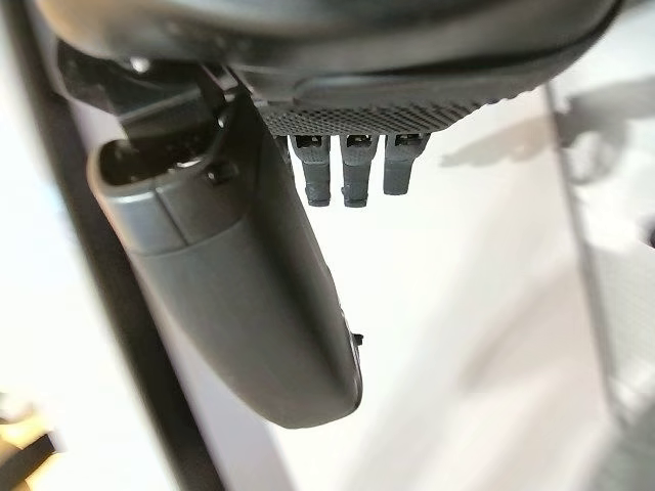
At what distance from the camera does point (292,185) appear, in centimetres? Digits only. 6.3
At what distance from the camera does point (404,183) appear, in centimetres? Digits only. 18.0
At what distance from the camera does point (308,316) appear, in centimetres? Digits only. 6.6
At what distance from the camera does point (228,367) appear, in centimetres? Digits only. 6.6
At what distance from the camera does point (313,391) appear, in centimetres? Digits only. 7.3
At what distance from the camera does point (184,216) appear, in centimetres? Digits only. 5.0
